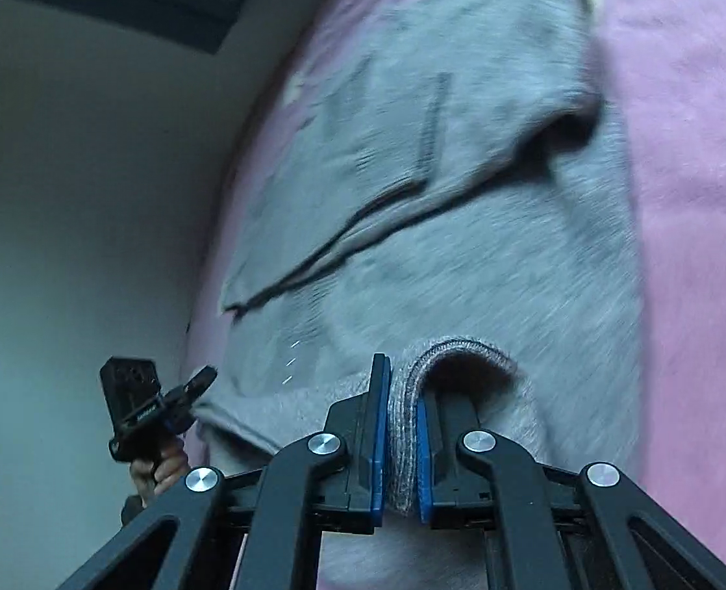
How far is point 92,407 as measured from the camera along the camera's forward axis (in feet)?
3.266

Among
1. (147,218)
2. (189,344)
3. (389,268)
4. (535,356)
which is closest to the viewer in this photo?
(535,356)

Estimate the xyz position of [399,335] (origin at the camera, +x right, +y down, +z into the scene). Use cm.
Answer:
(1.5, 1.7, 16.9)

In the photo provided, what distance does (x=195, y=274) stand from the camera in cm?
113.9

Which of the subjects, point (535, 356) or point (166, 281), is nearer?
point (535, 356)

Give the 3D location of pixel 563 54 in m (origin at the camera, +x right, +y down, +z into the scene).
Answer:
(0.071, -0.087, 0.113)

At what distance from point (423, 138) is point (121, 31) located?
1.019m

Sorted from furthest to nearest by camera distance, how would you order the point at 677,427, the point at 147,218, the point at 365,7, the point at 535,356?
the point at 147,218
the point at 365,7
the point at 535,356
the point at 677,427

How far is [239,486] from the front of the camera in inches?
2.83

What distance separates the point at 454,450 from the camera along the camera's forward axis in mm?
76

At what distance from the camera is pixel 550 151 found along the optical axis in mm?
124

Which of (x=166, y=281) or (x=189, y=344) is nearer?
(x=189, y=344)

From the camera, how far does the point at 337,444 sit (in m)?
0.077

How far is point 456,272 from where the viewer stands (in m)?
0.149

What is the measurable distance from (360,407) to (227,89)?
1.070 metres

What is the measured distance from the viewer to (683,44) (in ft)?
0.265

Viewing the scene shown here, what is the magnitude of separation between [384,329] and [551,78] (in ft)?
0.406

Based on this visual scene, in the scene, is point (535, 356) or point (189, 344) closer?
point (535, 356)

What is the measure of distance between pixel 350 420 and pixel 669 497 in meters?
0.081

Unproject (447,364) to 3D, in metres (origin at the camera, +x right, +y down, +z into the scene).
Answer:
(0.021, 0.017, 0.098)

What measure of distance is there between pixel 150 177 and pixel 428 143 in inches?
47.12

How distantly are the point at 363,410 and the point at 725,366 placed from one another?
0.088 metres

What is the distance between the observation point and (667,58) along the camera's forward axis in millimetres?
87
